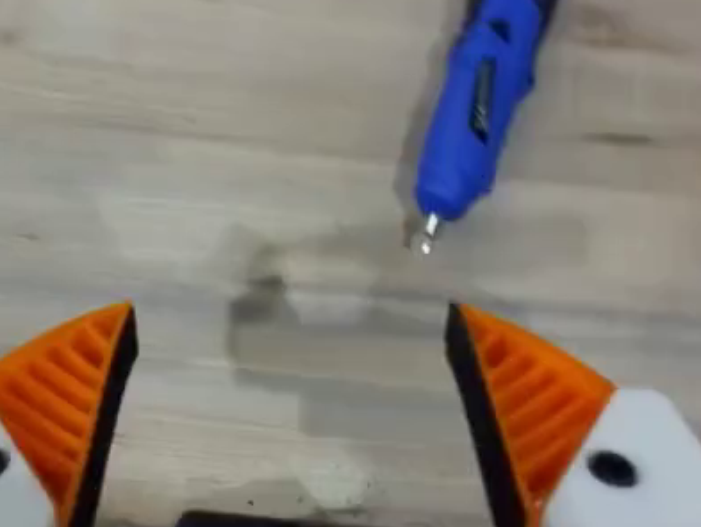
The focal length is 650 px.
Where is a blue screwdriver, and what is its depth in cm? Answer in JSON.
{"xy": [489, 81], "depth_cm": 38.3}
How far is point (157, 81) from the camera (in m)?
0.428
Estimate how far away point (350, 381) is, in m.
0.437
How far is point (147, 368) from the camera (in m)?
0.438
